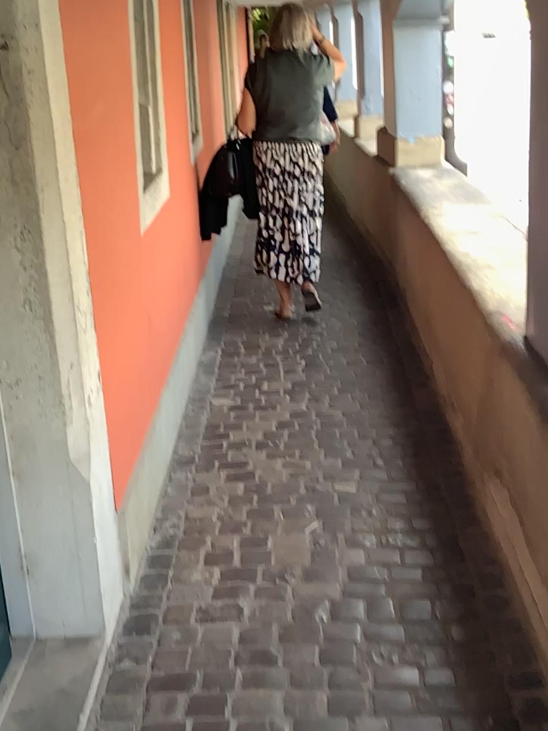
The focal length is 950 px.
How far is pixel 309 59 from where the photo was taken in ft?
15.8

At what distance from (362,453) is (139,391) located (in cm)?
107

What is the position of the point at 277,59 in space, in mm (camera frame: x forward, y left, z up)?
(4782, -20, 1542)

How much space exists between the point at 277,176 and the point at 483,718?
3.36m

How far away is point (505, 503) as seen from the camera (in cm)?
265

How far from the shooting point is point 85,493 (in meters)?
2.30

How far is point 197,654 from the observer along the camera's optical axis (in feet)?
7.90

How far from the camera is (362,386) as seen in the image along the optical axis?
4.27m

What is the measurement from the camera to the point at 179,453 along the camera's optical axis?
11.9ft

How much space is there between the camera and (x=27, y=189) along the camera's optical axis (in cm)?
205

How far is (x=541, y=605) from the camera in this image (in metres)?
2.29

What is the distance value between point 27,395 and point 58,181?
0.49 meters

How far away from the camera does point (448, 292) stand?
356 centimetres

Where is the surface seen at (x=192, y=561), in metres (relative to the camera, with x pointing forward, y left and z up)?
(2.86, 0.24, -0.58)

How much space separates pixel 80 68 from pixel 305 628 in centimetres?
153

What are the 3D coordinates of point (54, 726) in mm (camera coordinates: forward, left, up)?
(2133, 483, -795)

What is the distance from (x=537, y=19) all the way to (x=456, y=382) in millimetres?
1554
